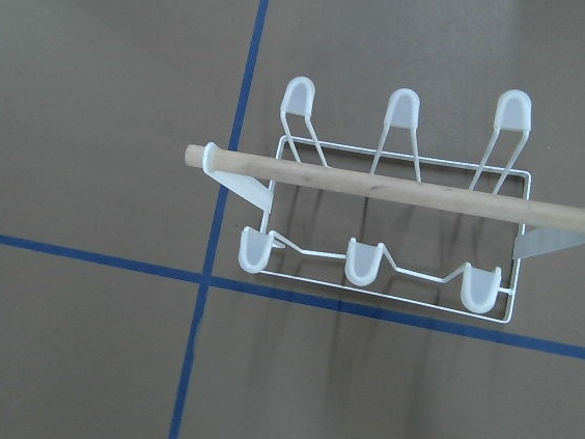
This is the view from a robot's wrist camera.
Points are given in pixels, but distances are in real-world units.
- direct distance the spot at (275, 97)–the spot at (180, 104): 0.100 m
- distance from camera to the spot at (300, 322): 0.443 m
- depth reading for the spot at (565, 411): 0.390 m
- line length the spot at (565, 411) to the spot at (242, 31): 0.457 m
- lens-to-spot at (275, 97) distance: 0.475 m
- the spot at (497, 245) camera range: 0.416 m
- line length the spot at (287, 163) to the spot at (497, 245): 0.233 m
